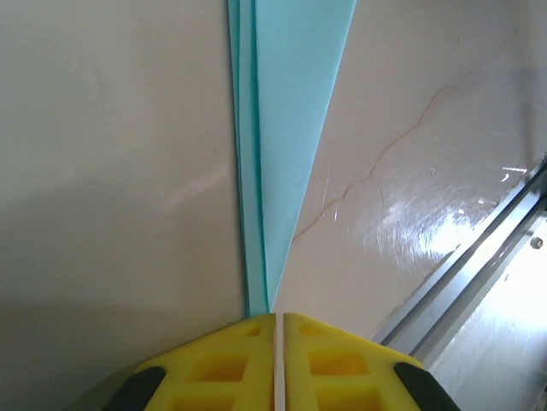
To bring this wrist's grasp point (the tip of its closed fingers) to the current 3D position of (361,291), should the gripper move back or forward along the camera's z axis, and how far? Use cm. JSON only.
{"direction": "forward", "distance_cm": 3.4}

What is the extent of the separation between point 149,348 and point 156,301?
0.01m

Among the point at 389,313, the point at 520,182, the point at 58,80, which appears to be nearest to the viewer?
the point at 58,80

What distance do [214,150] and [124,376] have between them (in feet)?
0.18

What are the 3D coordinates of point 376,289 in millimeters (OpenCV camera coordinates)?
(41, 34, 135)

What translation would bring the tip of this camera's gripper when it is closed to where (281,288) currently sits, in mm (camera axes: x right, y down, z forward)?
(1, -10, 6)

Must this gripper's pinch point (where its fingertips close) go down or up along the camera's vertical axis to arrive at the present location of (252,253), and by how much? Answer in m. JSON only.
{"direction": "up", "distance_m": 0.023}

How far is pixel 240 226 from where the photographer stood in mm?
84

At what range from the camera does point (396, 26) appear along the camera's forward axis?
10.2 centimetres

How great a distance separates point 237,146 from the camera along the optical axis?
7.7 centimetres

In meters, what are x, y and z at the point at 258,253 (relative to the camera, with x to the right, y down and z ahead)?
(-0.004, 0.012, 0.088)

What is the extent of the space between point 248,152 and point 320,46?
0.110 feet

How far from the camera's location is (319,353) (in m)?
0.07

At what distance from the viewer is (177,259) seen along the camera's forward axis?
0.248 ft

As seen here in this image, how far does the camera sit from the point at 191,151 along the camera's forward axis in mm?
71

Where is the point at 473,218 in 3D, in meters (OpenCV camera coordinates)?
(0.108, 0.007, 0.181)

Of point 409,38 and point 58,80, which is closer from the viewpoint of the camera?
point 58,80

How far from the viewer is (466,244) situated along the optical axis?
0.607 feet

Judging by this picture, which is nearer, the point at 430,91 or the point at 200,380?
the point at 200,380

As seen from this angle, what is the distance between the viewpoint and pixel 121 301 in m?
0.07

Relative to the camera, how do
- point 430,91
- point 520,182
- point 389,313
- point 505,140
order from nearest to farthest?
1. point 430,91
2. point 389,313
3. point 505,140
4. point 520,182

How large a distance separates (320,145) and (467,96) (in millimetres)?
90

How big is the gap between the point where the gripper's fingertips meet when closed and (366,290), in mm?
50

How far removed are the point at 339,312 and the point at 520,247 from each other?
208 millimetres

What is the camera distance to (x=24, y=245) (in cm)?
5.7

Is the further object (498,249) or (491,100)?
(498,249)

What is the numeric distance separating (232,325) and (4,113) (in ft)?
0.20
